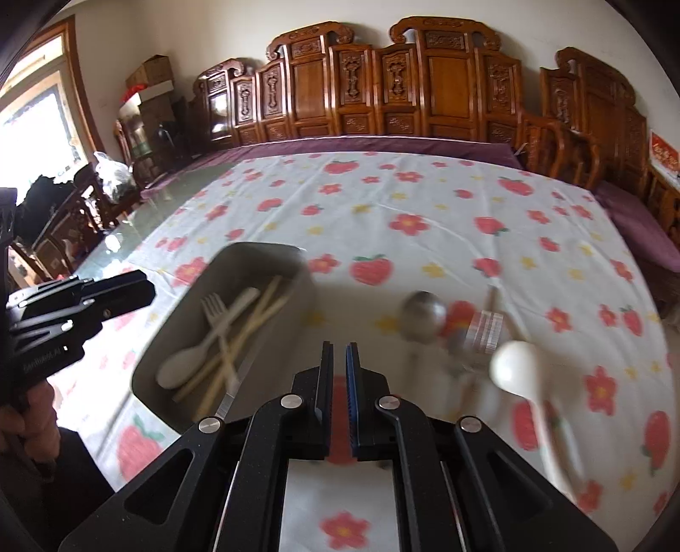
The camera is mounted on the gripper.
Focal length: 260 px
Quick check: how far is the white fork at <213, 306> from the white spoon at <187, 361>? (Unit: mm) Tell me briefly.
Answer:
It comes to 71 millimetres.
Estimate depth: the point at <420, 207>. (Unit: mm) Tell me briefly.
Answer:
Estimated at 388 millimetres.
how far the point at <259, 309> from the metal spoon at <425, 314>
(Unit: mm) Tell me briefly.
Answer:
Roughly 177 millimetres.
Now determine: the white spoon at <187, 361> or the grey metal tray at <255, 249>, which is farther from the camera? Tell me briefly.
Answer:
The grey metal tray is further.
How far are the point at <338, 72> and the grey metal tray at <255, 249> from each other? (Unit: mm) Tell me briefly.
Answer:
Looks like 1239 millimetres.
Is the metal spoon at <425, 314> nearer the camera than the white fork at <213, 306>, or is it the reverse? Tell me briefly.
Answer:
That would be the metal spoon.
